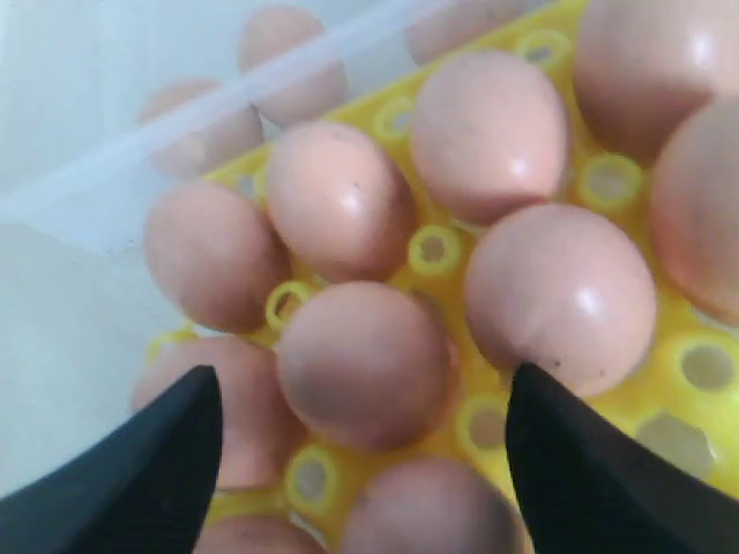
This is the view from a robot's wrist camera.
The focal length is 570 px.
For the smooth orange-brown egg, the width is 4.2 cm.
